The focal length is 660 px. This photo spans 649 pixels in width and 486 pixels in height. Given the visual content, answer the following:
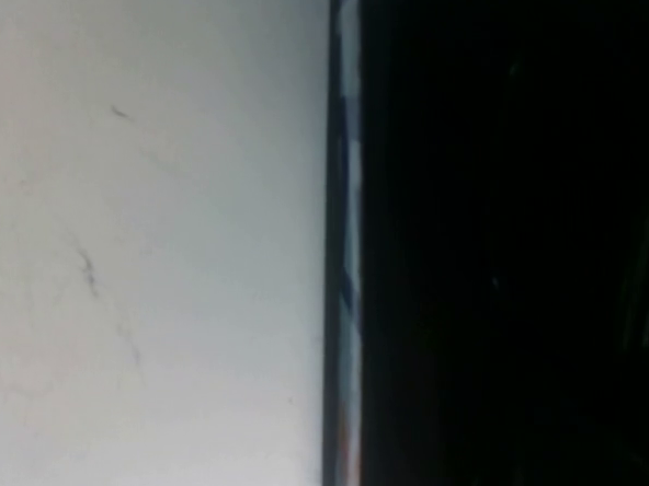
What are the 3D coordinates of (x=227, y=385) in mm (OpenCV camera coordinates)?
(-23, 33, 153)

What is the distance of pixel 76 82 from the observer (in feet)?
0.46

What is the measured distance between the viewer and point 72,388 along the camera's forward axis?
15.1cm

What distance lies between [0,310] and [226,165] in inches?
2.35

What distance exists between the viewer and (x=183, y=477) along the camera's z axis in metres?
0.16

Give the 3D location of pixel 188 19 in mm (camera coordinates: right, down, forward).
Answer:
(-28, -46, 137)

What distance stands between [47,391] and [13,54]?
7.4 cm

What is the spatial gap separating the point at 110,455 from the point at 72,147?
0.234ft

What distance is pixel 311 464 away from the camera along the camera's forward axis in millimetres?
158

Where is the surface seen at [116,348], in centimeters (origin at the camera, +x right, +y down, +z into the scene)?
(-4.7, 2.4, 15.0)

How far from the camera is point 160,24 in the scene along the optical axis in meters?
0.14

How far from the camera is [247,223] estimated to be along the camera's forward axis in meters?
0.15

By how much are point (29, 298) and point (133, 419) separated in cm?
3.6

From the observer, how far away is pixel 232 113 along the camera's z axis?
141mm

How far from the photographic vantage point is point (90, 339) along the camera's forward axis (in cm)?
14.9

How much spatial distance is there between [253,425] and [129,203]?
0.06 m

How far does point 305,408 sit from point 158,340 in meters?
0.04

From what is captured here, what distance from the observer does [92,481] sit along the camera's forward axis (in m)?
0.15
